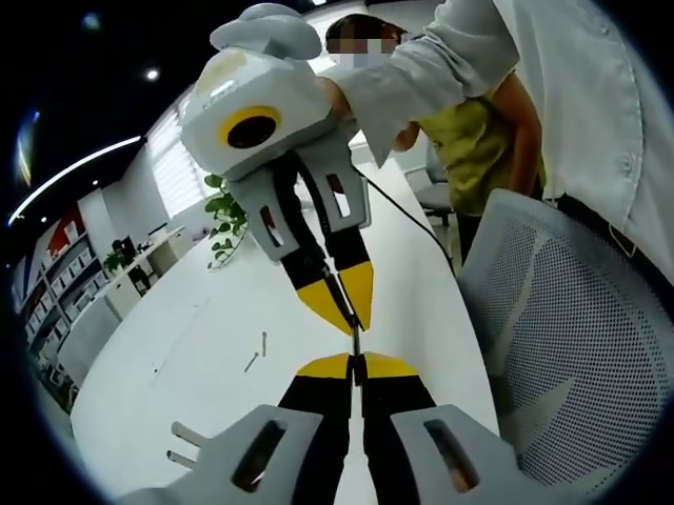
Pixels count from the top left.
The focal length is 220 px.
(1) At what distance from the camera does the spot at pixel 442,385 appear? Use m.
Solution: The spot at pixel 442,385 sits about 0.195 m away.
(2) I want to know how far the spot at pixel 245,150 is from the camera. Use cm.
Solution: It's 9.2 cm away.
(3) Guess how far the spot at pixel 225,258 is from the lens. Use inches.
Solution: Close to 27.6 in.
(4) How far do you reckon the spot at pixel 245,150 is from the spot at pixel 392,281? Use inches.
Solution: Roughly 12.7 in.
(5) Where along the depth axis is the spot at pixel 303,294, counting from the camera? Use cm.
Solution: I'd estimate 13.6 cm.
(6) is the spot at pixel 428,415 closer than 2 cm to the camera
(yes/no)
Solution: No
